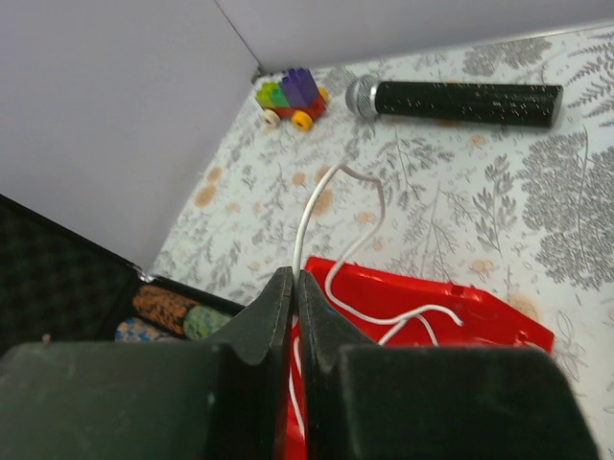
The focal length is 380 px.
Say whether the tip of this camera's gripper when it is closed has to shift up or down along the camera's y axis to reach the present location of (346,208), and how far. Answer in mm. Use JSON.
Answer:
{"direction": "up", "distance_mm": 46}

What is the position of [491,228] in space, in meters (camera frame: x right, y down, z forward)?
(0.173, -0.004, 0.337)

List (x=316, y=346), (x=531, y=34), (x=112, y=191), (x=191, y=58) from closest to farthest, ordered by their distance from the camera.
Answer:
(x=316, y=346) < (x=531, y=34) < (x=112, y=191) < (x=191, y=58)

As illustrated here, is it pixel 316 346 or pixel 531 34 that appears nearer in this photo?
pixel 316 346

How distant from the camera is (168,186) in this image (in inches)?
22.81

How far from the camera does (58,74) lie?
44.2 cm

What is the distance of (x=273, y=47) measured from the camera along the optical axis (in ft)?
2.123

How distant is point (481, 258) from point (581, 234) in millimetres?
77

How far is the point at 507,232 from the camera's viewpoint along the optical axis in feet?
1.079

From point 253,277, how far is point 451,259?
21.9cm

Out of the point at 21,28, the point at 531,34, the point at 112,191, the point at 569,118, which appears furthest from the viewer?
the point at 112,191

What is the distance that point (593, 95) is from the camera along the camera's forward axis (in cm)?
35.5

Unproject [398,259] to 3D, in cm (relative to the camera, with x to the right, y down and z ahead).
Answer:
(9.7, 2.5, 36.6)

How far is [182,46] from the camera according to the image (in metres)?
0.569

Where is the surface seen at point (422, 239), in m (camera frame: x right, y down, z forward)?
(0.120, 0.005, 0.365)

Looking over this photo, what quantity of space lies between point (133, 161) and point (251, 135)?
17.9cm

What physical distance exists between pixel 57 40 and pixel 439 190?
46.9 cm

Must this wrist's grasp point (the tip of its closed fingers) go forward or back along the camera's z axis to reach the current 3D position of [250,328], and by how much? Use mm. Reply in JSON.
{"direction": "back", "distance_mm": 63}

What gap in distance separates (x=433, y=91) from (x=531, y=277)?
0.220 meters

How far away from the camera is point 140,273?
18.82 inches

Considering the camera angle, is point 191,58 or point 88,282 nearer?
point 88,282

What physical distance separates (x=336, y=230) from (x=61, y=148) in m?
0.349

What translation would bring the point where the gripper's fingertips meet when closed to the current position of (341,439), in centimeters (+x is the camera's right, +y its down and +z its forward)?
(0.5, 0.2, -11.2)

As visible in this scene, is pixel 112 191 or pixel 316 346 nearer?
pixel 316 346

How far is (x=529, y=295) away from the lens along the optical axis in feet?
0.972

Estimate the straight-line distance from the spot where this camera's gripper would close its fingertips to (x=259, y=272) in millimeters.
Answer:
298

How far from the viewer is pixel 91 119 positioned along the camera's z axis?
1.572 feet
